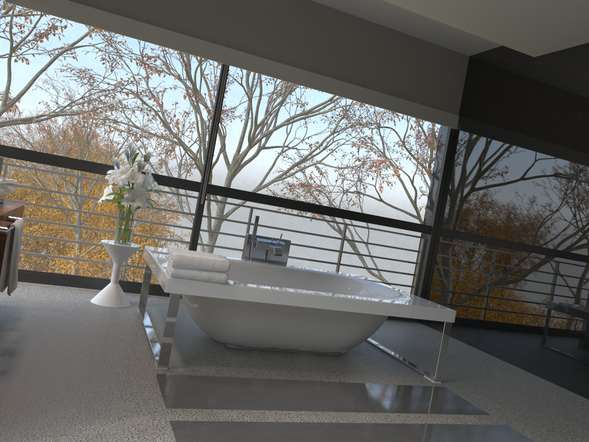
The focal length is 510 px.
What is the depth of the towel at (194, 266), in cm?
292.9
